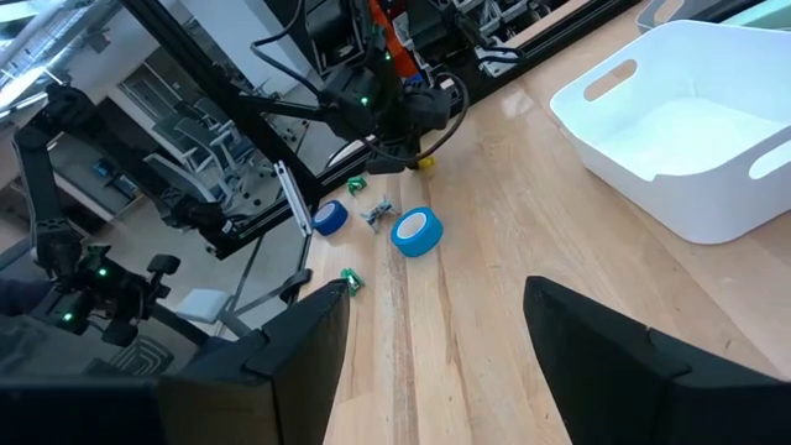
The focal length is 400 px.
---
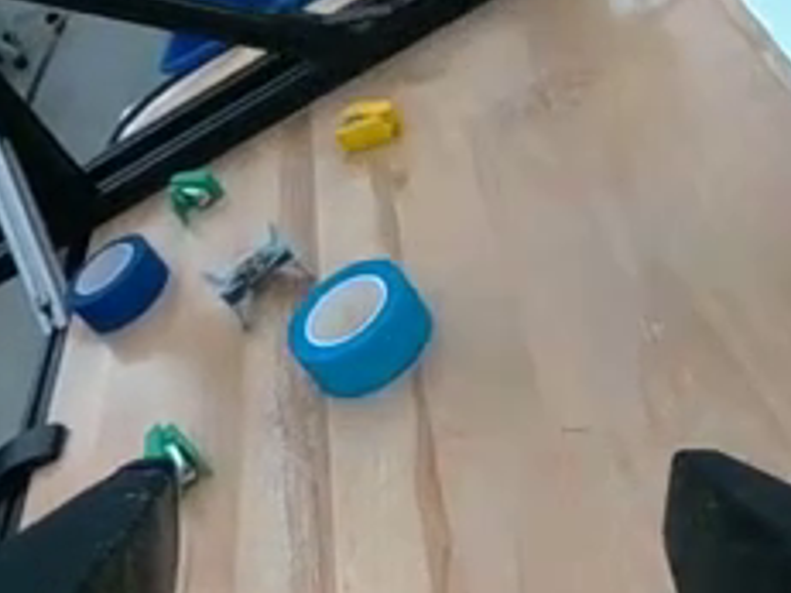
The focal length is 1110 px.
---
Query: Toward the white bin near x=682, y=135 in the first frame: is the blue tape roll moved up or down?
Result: Up
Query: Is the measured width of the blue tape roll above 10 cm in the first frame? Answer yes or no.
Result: No
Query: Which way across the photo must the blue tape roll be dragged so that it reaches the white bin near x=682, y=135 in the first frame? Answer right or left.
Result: Right
